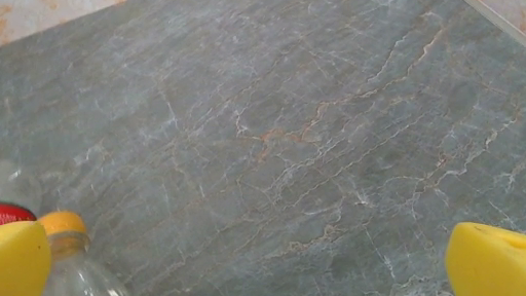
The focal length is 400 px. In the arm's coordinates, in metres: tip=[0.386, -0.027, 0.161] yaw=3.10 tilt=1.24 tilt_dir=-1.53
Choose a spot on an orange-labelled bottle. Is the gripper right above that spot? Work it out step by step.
Orange-labelled bottle: at (79, 292)
Going straight down, the gripper lands: below the picture
Error right in the picture ≈ -0.109 m
Error up in the picture ≈ 0.027 m
Picture right, in the arm's axes = (cos(yaw), sin(yaw)) = (cos(3.10), sin(3.10)) = (-0.999, 0.042)
Picture up, in the arm's axes = (-sin(yaw), cos(yaw)) = (-0.042, -0.999)
Move = error right · picture right + error up · picture up = -0.109 · (-0.999, 0.042) + 0.027 · (-0.042, -0.999) = (0.108, -0.032) m
Target = tip + move = (0.386, -0.027) + (0.108, -0.032) = (0.494, -0.059) m
Length of the move = √(0.108² + (-0.032)²) = 0.113 m
Lined up (within 0.02 m)? 0.113 ≥ 0.02, so no
